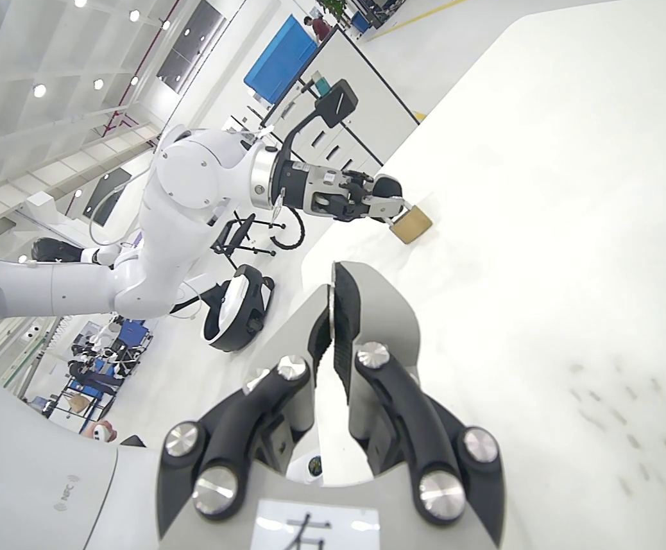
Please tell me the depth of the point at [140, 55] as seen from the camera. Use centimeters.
It's 504.9 cm away.
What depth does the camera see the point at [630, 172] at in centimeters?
It's roughly 23.5 cm from the lens.
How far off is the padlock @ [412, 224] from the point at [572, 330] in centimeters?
Best guess: 22.0 cm.
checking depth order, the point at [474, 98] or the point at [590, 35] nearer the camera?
Should be the point at [590, 35].
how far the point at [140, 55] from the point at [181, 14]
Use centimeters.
Approximately 98.6 cm.
